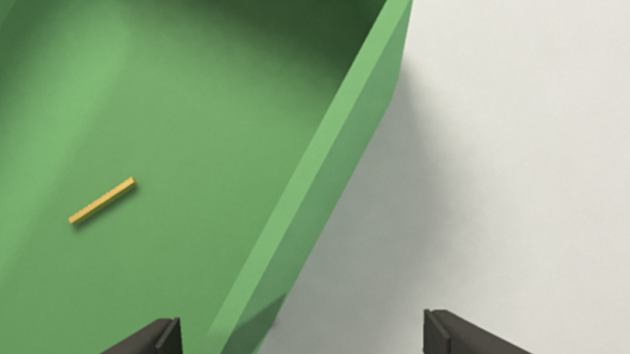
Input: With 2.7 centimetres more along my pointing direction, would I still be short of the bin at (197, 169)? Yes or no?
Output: Yes
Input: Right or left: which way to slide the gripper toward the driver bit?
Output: Left
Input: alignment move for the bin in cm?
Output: Left by 4.2 centimetres and up by 4.6 centimetres
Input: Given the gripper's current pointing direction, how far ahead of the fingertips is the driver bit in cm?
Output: 5.8 centimetres
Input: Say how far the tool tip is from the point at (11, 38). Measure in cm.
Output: 18.6 centimetres
